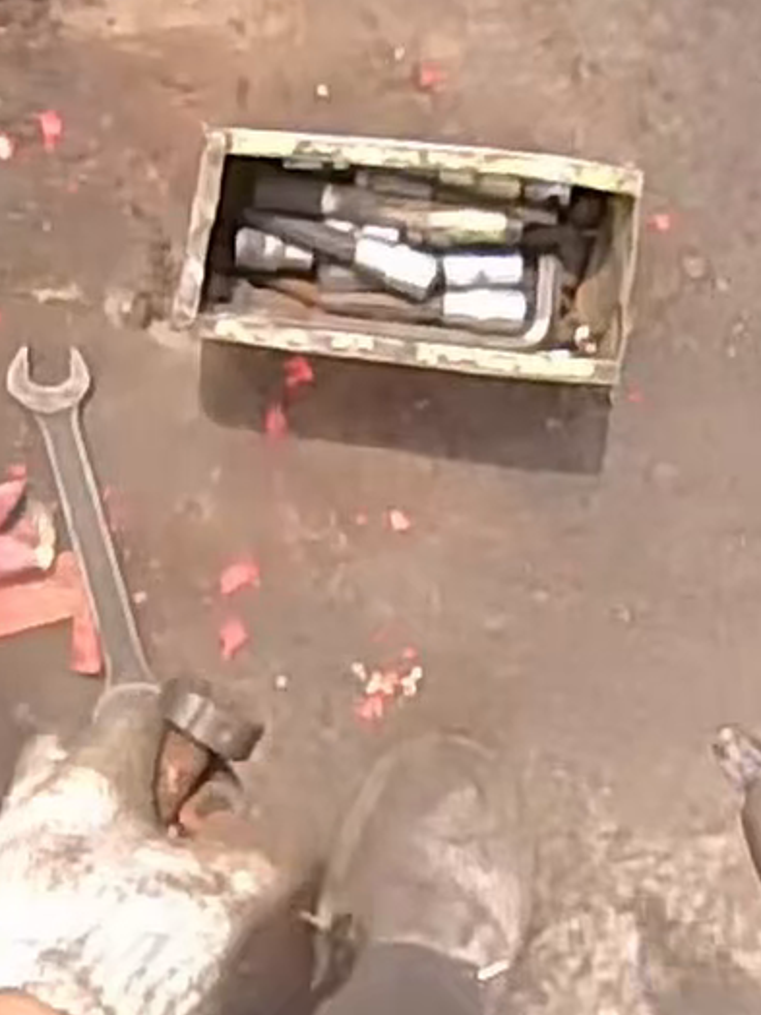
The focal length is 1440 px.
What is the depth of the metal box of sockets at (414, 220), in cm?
70.4
